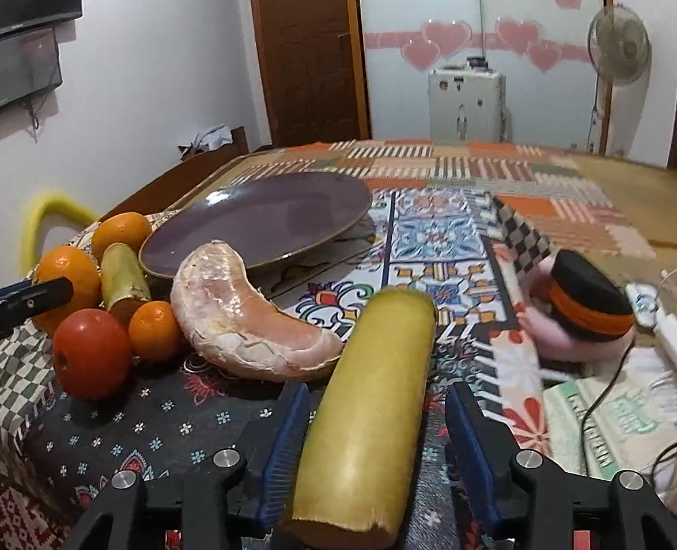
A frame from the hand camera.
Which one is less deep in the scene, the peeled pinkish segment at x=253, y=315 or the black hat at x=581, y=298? I'd say the peeled pinkish segment.
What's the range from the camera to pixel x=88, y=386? Close to 139 mm.
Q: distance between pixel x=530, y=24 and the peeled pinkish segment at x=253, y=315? 2208 mm
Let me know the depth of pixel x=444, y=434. The camera is 123 mm from pixel x=444, y=434.
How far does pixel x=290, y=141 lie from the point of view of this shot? 2842 mm.
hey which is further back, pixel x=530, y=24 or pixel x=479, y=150 Pixel x=530, y=24 is more distant.
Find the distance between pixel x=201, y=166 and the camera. Looks like 1177 mm.
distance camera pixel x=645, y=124 I'd estimate 1183 mm.
